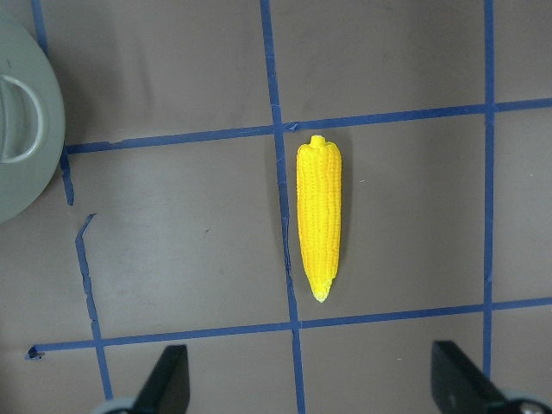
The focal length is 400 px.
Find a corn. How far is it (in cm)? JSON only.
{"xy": [319, 157], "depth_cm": 41.0}
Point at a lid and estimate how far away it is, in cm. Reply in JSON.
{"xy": [31, 103], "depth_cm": 34.6}
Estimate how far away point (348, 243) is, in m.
0.478
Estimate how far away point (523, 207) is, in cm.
47.0
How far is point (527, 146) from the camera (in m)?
0.456
